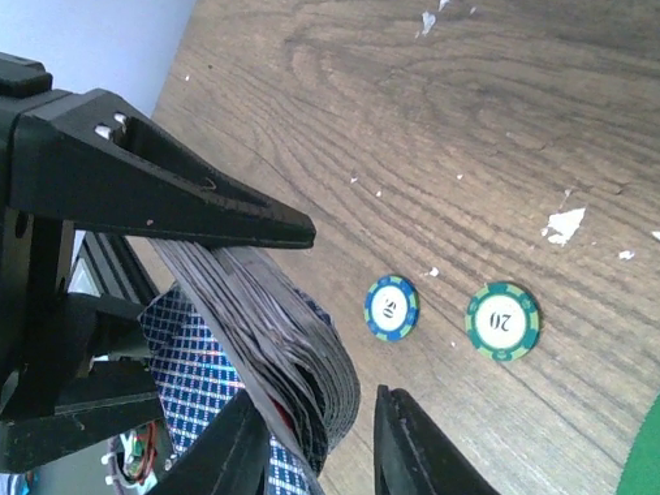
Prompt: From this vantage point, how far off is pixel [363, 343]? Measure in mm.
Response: Roughly 329 mm

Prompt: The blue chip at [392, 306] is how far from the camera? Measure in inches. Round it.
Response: Roughly 12 in

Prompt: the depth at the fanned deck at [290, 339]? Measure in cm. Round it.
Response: Roughly 11 cm

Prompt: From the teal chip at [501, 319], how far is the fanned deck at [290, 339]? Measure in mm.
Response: Roughly 187 mm

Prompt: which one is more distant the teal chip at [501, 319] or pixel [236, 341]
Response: The teal chip at [501, 319]

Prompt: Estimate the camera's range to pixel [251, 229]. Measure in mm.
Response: Roughly 135 mm

